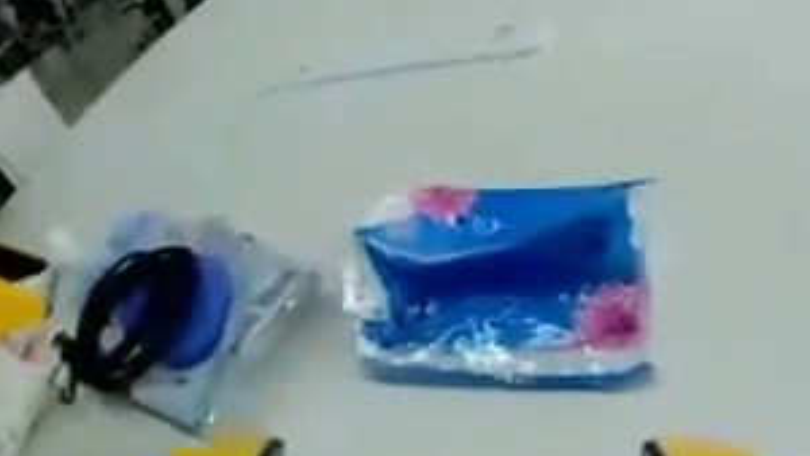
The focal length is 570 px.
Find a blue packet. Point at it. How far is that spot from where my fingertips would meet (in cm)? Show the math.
Where the fingertips would meet: pixel (500, 427), depth ≈ 12.8 cm
Blue packet: pixel (473, 284), depth ≈ 24.9 cm
Forward = object depth − fingertip depth = 24.9 − 12.8 = 12.1 cm
Right of the fingertips ≈ -0.2 cm
Down from the fingertips ≈ -1.6 cm
Distance = √(forward² + right² + down²) = √(12.1² + (-0.2)² + (-1.6)²) = 12.2 cm
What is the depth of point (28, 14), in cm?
409.4
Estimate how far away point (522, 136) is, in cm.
34.0
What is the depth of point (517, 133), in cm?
34.3
